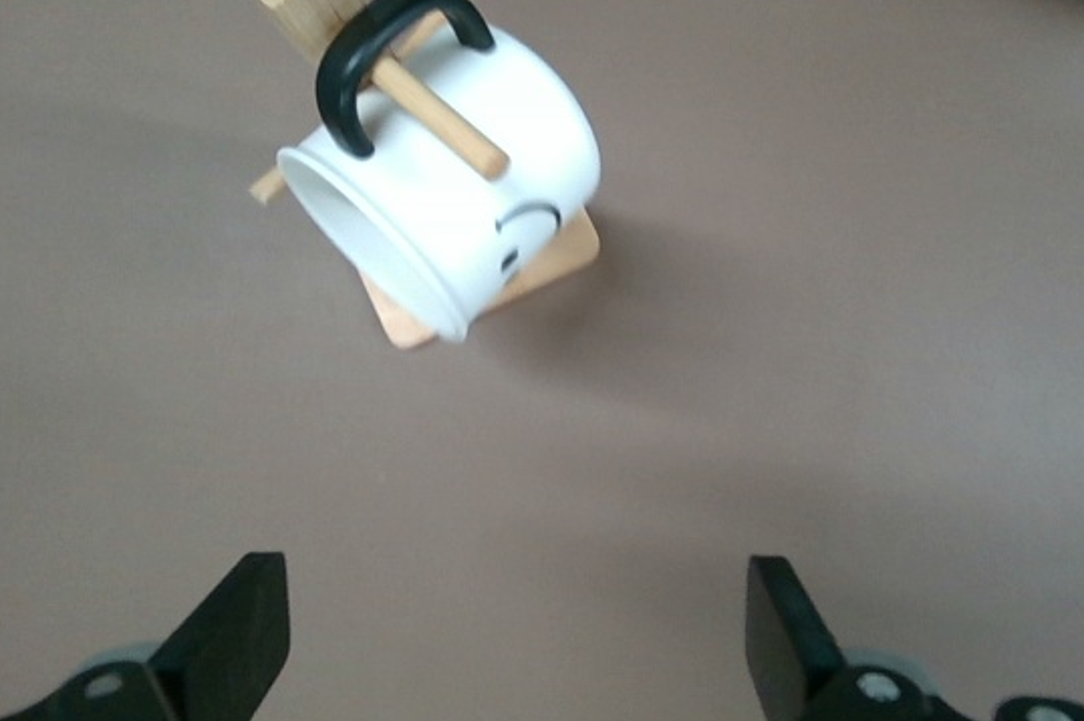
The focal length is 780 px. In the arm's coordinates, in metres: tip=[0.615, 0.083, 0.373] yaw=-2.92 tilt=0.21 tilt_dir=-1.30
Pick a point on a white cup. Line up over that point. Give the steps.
White cup: pixel (442, 234)
Spot straight below the gripper: (560, 457)
Gap right in the image ≈ -0.030 m
Gap up in the image ≈ 0.097 m
Image right, in the arm's axes = (cos(yaw), sin(yaw)) = (cos(-2.92), sin(-2.92)) = (-0.976, -0.220)
Image up, in the arm's axes = (-sin(yaw), cos(yaw)) = (0.220, -0.976)
Move = gap right × image right + gap up × image up = -0.030 × (-0.976, -0.220) + 0.097 × (0.220, -0.976) = (0.051, -0.088) m
Goal = tip + move = (0.615, 0.083) + (0.051, -0.088) = (0.666, -0.005) m
Distance to move = √(0.051² + (-0.088)²) = 0.102 m
Lined up before the move (within 0.02 m)? 0.102 ≥ 0.02, so no
